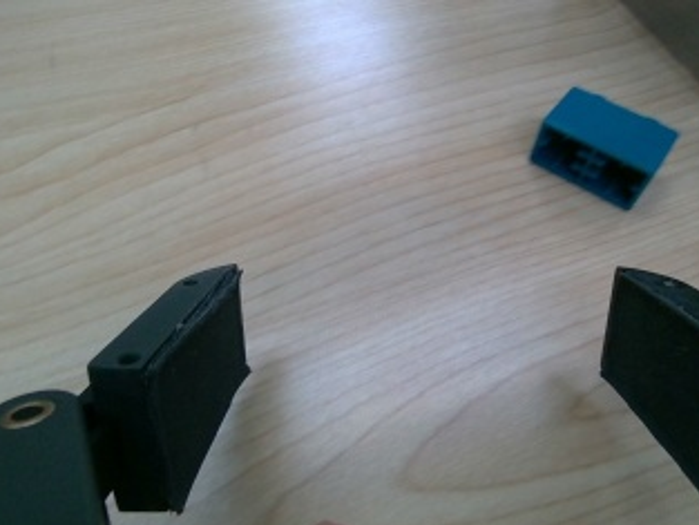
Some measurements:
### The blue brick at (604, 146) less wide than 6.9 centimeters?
yes

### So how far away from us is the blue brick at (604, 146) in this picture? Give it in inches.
The blue brick at (604, 146) sits about 4.9 inches away.

